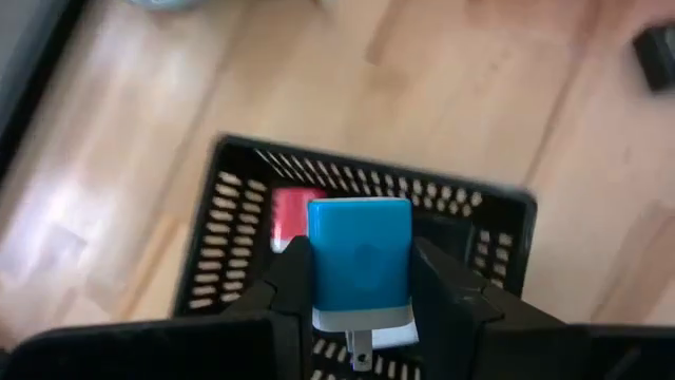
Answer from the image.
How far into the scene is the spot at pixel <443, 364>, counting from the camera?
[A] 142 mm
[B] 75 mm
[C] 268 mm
B
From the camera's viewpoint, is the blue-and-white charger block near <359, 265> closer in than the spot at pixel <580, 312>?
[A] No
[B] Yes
B
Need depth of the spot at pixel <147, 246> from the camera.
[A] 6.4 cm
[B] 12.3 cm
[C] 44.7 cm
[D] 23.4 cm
D
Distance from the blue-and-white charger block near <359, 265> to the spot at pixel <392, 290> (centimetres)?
1.2 cm
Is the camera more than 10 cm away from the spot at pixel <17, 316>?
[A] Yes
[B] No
A
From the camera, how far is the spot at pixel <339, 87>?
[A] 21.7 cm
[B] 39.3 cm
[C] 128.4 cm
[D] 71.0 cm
A
